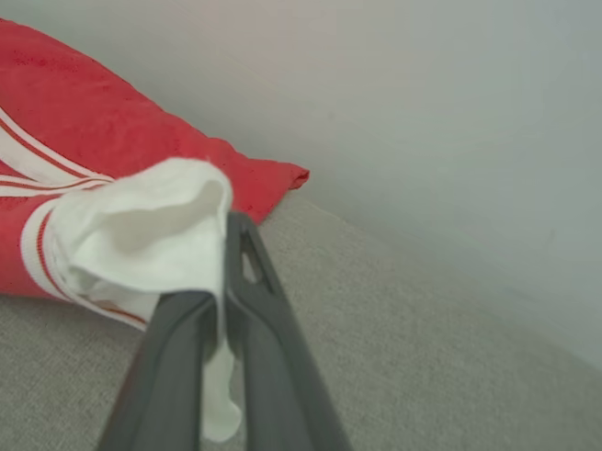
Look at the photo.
Q1. Which of the two, the pale wall near (458, 12) or pixel (357, 115), is further from the camera?
A1. pixel (357, 115)

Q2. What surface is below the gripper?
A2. A plain grey, textured surface

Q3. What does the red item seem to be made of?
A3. It seems to be made of fabric.

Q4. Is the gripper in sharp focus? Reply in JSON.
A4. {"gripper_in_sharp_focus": false}

